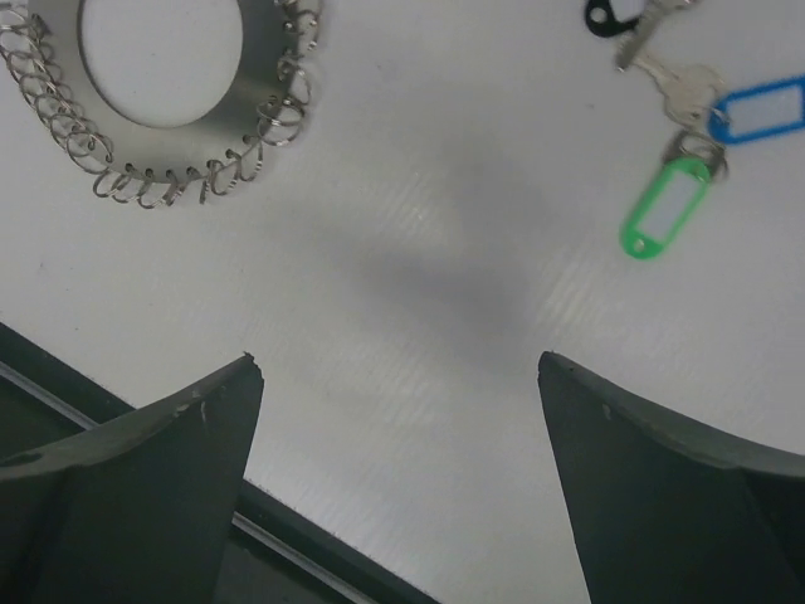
Q: The blue tag at 767,110 would end up on which side, right or left, if the picture were turned through 360°?
A: right
Q: If the green tag at 674,194 is the target, which direction of camera turn would worsen the aim, right or left?
A: left
